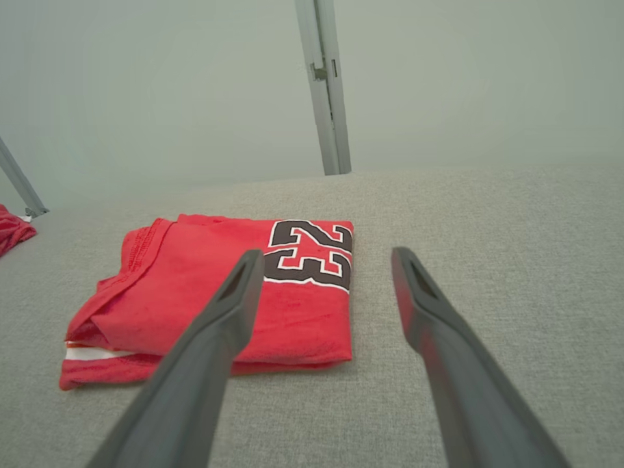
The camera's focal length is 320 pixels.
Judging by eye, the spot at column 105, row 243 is 41.5 centimetres from the camera.
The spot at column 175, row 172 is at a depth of 91.3 centimetres.
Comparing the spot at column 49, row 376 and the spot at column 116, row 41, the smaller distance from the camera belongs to the spot at column 49, row 376.
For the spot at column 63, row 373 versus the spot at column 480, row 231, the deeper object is the spot at column 480, row 231.
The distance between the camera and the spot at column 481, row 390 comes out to 6.1 centimetres.
